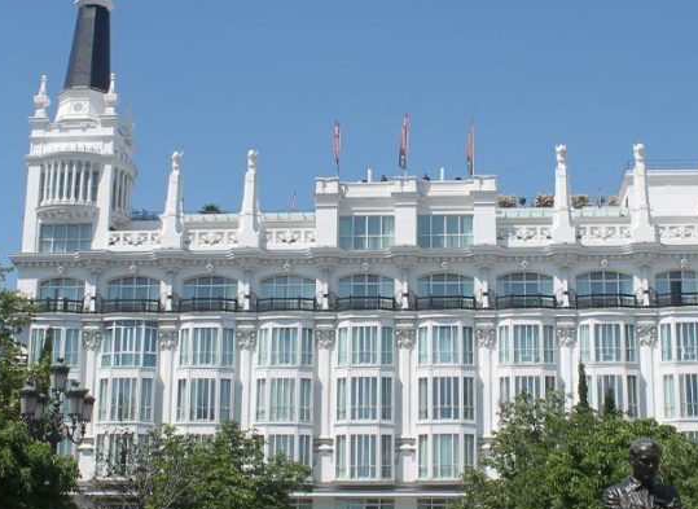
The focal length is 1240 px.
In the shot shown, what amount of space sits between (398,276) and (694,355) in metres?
16.4

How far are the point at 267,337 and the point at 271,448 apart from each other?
6.23 meters

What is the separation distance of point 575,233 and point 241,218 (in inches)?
735

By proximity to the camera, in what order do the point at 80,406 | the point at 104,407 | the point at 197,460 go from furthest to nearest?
the point at 104,407
the point at 197,460
the point at 80,406

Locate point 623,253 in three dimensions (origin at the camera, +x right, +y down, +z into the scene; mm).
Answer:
(14830, -66, 66534)

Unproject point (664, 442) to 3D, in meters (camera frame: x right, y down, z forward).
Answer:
(9.17, 5.45, 35.70)

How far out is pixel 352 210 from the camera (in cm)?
6959

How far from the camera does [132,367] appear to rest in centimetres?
6695

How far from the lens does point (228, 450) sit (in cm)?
4424

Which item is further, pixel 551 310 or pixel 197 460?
pixel 551 310

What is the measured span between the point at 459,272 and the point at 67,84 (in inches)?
1125

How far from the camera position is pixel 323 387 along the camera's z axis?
6691cm

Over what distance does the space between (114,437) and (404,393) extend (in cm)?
1545

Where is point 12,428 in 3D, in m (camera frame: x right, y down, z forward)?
(-6.19, 3.19, 22.79)

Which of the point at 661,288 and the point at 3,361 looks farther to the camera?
the point at 661,288

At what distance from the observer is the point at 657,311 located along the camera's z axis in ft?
215

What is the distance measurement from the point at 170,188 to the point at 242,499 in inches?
1322

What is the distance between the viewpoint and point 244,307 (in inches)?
2680

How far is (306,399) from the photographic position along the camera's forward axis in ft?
217

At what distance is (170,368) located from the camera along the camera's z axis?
221ft

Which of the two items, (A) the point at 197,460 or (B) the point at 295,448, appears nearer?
(A) the point at 197,460

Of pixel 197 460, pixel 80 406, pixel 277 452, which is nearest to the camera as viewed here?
pixel 80 406

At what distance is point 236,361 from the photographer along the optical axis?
67.4 meters
